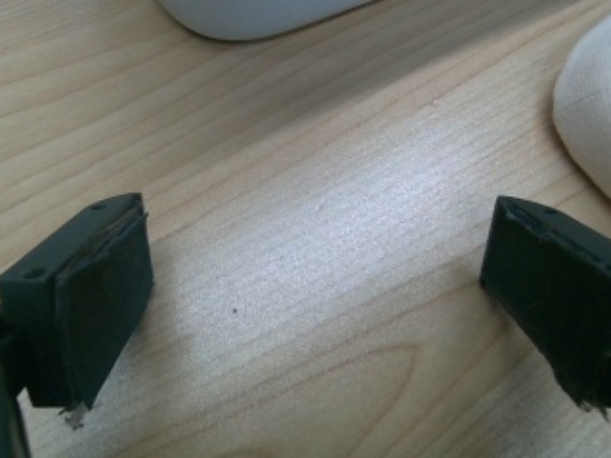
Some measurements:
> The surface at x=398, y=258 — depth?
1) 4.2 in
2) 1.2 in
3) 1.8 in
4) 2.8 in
1)
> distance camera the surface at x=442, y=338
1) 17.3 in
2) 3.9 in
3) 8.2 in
2)
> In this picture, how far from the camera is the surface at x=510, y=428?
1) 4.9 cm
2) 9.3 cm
2)
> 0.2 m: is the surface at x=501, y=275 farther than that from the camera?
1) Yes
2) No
2)
